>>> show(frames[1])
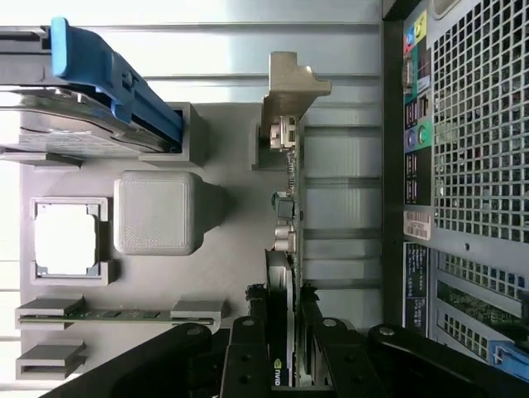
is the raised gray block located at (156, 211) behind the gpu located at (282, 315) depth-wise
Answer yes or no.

No

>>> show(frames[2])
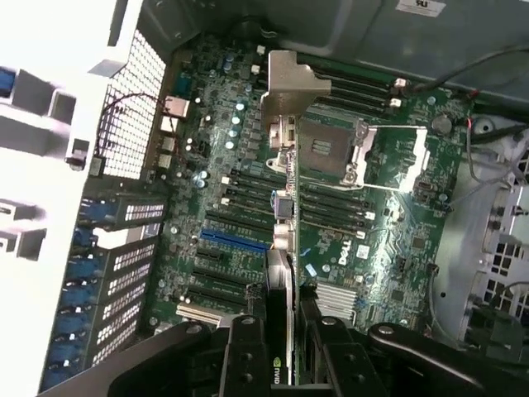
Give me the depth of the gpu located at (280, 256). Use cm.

15.7 centimetres

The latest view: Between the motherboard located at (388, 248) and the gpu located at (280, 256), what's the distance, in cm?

21.8 centimetres

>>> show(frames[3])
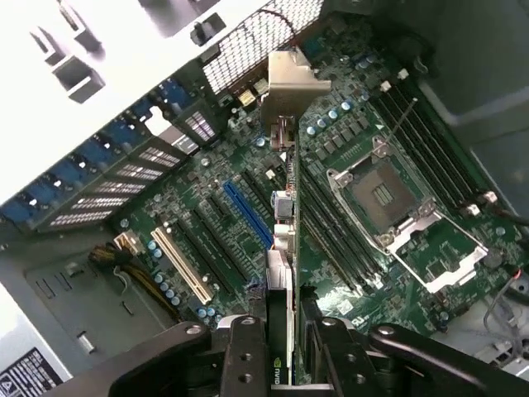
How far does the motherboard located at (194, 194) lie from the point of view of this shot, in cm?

32.1 centimetres

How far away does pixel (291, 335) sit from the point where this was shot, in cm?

13.3 centimetres

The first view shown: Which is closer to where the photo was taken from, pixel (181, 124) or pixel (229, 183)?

Pixel (181, 124)

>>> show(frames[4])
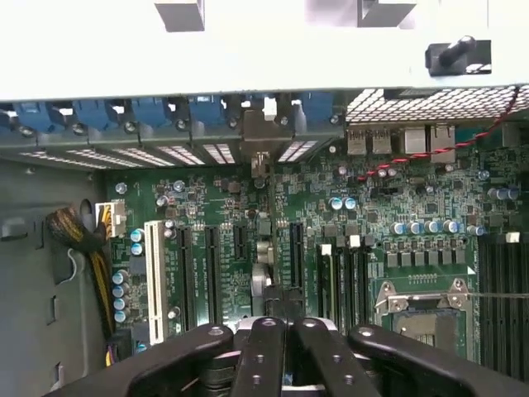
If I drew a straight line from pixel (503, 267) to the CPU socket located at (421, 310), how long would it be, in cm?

7.0 centimetres

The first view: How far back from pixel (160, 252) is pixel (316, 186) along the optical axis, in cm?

14.4 centimetres

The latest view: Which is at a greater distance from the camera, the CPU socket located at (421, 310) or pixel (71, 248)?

The CPU socket located at (421, 310)

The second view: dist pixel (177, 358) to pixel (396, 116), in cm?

32.3 centimetres

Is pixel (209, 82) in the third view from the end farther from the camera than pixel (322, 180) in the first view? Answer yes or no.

Yes

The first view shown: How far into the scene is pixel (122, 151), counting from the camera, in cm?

20.9 centimetres

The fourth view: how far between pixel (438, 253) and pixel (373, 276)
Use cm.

5.1 centimetres

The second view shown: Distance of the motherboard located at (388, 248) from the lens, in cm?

33.6 centimetres

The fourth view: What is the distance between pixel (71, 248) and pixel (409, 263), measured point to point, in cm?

22.0 centimetres

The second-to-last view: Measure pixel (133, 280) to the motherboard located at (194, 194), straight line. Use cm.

9.8 centimetres

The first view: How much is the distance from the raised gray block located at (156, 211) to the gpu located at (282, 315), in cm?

6.9 centimetres

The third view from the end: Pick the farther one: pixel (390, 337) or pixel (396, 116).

Pixel (396, 116)

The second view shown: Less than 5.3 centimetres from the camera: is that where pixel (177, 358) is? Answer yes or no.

No

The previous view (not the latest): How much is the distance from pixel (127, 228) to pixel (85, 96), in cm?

13.3 centimetres

